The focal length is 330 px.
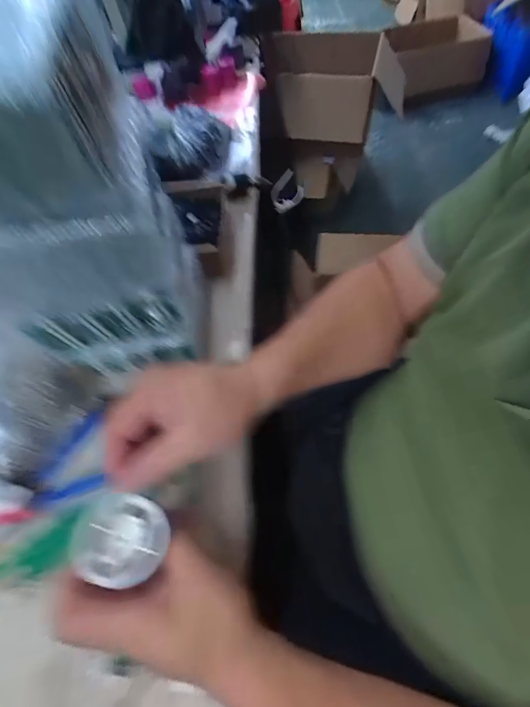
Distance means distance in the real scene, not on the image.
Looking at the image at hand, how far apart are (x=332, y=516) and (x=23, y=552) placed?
13.54 inches

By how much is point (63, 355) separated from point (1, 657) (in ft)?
0.84

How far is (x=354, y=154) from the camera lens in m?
1.38

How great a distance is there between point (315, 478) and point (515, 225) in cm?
37.6

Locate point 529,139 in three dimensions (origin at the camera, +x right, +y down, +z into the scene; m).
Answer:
(0.182, -0.147, 0.222)

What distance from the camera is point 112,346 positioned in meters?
0.35

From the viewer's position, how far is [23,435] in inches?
13.40

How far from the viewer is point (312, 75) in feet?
3.44

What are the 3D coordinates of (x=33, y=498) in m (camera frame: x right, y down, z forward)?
(-0.237, 0.148, 0.351)

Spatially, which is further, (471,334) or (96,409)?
(96,409)

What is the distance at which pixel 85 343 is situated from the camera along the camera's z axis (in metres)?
0.34

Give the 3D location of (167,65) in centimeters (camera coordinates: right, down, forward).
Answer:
(-24.0, -71.0, 81.2)

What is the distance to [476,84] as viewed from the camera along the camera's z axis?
166.7 centimetres

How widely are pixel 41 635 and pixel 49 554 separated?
61mm

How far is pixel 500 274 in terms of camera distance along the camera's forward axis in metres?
0.22

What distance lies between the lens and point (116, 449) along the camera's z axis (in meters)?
0.23

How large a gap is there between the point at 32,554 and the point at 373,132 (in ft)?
6.44

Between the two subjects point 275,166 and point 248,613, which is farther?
point 275,166

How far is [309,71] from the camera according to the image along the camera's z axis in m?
1.04

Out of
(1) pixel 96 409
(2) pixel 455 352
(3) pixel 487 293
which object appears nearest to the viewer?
(3) pixel 487 293

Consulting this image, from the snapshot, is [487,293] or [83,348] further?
[83,348]

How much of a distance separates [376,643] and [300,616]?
3.21 inches

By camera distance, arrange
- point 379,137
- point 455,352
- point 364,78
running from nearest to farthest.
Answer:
1. point 455,352
2. point 364,78
3. point 379,137
